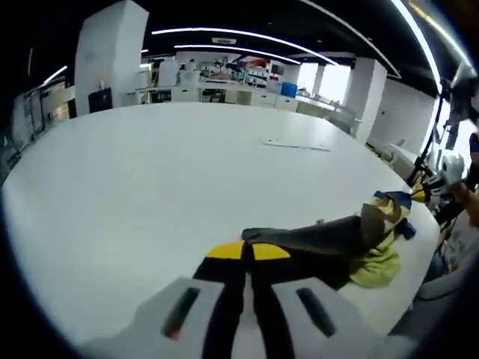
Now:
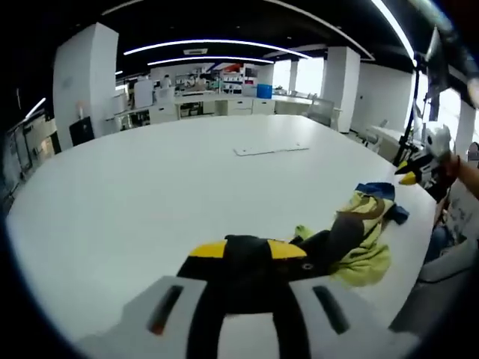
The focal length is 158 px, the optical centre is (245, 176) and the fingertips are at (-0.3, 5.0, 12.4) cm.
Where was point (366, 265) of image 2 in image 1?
[378, 268]
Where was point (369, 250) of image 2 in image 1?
[382, 254]
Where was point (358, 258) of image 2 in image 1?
[372, 259]
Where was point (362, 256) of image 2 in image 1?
[375, 258]
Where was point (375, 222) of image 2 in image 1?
[391, 227]
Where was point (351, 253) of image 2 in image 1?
[369, 253]
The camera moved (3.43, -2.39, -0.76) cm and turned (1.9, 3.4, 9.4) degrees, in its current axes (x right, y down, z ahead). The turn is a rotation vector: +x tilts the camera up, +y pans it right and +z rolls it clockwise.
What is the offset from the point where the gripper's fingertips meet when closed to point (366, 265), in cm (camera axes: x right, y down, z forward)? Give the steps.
In image 1: (378, 268)
Lens distortion: too large to triangulate
Estimated depth: about 16.7 cm
Right of the camera: about 19.5 cm
Down from the camera: about 14.5 cm
Offset = (right, down, depth) - fingertips = (19.5, 14.5, 16.7) - (-0.3, 5.0, 12.4) = (19.8, 9.5, 4.3) cm
Between the fingers? no
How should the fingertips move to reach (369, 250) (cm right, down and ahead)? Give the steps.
In image 1: (382, 254)
Lens distortion: too large to triangulate
Estimated depth: about 18.0 cm
Right of the camera: about 20.6 cm
Down from the camera: about 12.5 cm
Offset = (right, down, depth) - fingertips = (20.6, 12.5, 18.0) - (-0.3, 5.0, 12.4) = (20.9, 7.5, 5.6) cm
Between the fingers? no
